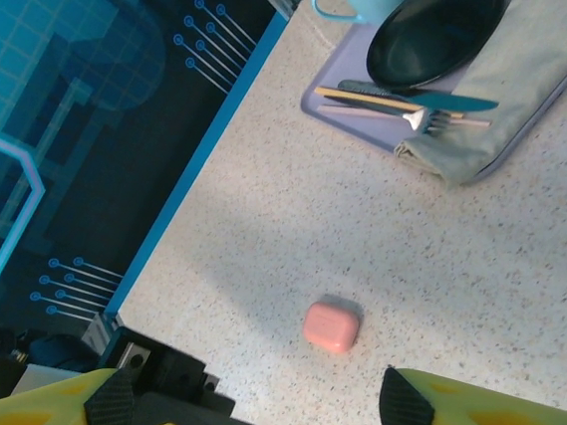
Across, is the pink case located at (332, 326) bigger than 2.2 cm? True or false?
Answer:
true
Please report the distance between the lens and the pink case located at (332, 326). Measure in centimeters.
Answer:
39
